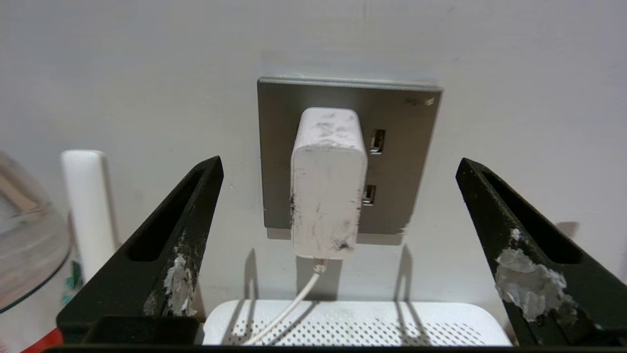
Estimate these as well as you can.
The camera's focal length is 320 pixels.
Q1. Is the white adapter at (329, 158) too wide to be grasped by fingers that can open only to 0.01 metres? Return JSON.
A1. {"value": true}

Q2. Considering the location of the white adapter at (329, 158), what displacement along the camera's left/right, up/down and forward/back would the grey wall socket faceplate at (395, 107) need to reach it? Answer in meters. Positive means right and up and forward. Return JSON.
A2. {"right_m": -0.034, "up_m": -0.028, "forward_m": -0.034}

